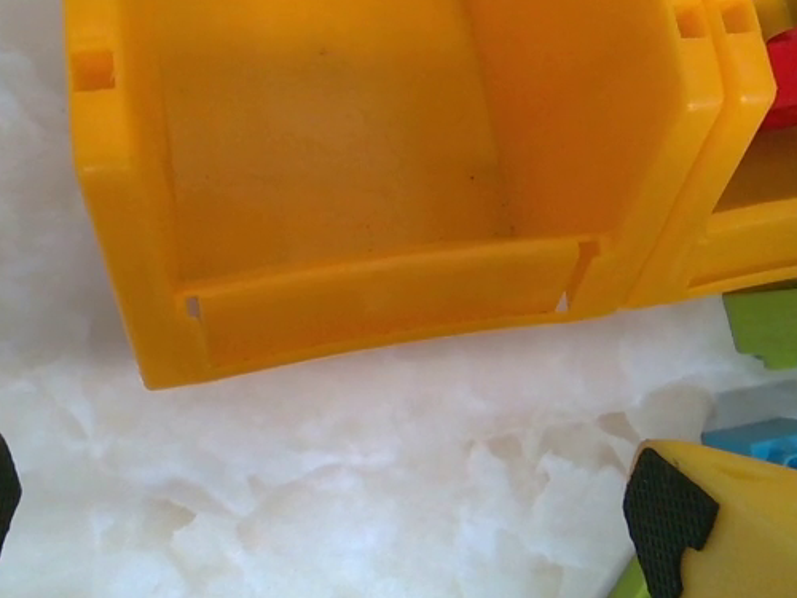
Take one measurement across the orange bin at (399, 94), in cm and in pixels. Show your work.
Actual span ≈ 12.4 cm
Opposite edges: (71, 121), (731, 92)
Span in the image = √((731 - 71)² + (121 - 92)²) = 661 px
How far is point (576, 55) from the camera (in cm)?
15.0
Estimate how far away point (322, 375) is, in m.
0.178
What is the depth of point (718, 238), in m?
0.157
